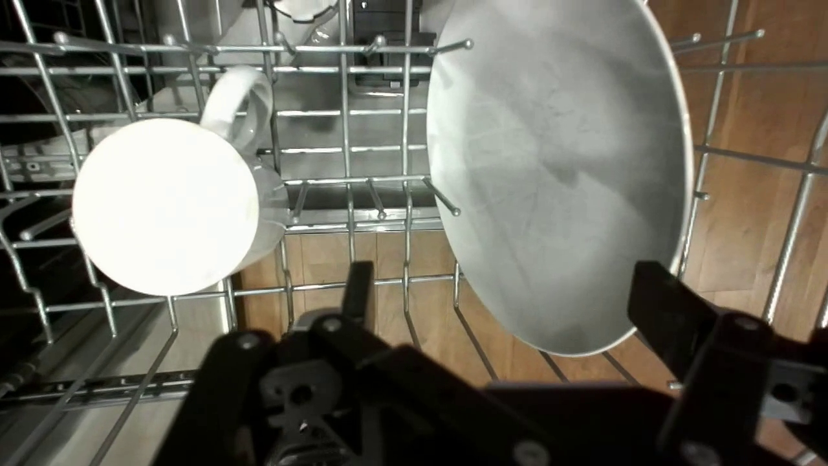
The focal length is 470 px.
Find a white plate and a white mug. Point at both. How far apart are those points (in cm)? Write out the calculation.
White plate: at (557, 162), depth ≈ 23.0 cm
White mug: at (165, 207), depth ≈ 22.2 cm
Difference in the image plane ≈ 18.7 cm
Depth difference = 23.0 - 22.2 = 0.8 cm
Straight-line distance = √(difference in the image plane² + depth difference²) = √(18.7² + 0.8²) = 18.7 cm
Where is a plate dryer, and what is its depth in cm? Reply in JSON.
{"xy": [407, 148], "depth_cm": 33.6}
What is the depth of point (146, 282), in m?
0.224
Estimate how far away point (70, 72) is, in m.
0.281
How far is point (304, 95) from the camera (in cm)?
32.4
